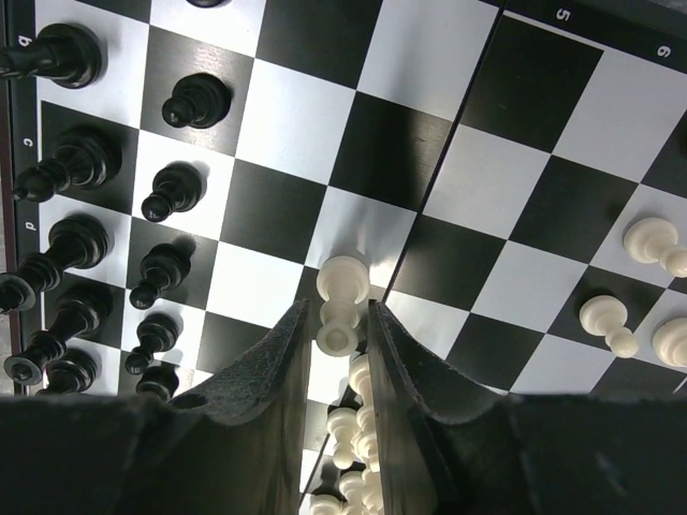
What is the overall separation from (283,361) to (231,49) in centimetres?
9.5

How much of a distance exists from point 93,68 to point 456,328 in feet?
0.493

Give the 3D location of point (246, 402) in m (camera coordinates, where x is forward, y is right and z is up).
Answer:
(0.072, -0.015, -0.023)

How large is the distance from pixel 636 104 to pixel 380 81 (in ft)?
0.252

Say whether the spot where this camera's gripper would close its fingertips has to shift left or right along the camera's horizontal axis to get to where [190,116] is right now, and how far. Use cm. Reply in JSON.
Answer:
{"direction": "left", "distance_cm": 4.0}

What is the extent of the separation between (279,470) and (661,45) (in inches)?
5.86

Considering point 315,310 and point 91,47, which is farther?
point 315,310

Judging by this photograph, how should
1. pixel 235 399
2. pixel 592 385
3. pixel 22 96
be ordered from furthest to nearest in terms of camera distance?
pixel 592 385 → pixel 22 96 → pixel 235 399

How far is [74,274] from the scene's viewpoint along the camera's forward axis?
0.574 feet

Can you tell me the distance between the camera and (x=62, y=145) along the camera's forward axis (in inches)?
5.71

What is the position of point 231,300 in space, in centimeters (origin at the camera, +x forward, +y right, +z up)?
(17.7, -4.3, -1.7)

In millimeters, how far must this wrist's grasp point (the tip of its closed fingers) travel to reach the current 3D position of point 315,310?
28

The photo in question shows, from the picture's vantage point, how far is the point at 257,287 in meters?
0.173

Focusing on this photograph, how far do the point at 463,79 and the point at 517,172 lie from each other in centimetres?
3.5

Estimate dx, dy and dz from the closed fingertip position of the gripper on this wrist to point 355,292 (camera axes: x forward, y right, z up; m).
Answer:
(0.008, 0.006, 0.006)

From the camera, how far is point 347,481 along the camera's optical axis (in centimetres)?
21.6

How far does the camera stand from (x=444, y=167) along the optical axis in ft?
0.488

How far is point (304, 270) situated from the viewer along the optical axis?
0.169 meters

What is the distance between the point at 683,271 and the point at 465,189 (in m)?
0.069

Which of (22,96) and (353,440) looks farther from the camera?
(353,440)

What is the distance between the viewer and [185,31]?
0.440 ft

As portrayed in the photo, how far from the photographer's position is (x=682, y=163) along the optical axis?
0.144m

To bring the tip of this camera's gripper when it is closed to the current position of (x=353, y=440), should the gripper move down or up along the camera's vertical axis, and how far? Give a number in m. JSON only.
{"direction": "down", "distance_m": 0.059}

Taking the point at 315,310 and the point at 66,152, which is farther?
the point at 315,310

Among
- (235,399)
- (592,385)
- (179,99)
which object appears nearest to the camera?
(235,399)

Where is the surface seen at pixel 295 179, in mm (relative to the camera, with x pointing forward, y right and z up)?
(153, -16, 26)

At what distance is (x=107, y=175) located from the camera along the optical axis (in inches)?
5.96
